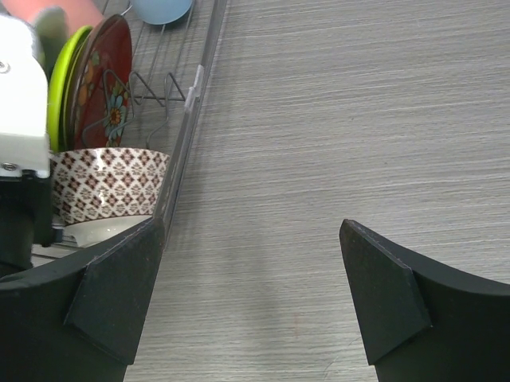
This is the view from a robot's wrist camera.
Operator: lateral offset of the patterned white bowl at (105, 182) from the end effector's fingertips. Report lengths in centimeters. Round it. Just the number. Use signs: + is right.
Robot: -10
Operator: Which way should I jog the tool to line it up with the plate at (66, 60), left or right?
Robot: left
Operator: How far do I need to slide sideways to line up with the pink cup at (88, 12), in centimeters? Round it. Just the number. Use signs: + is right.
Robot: -17
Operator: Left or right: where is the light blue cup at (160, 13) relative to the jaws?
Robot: left
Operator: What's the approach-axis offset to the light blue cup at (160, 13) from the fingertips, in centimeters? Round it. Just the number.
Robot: 32
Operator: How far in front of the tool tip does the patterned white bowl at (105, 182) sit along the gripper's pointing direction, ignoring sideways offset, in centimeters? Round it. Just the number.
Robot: 6
